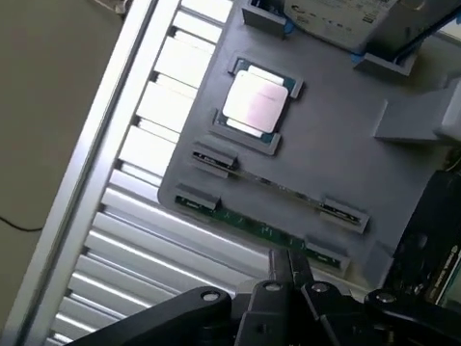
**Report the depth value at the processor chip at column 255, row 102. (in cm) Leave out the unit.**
29.0

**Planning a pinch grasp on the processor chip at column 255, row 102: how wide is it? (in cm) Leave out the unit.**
4.3

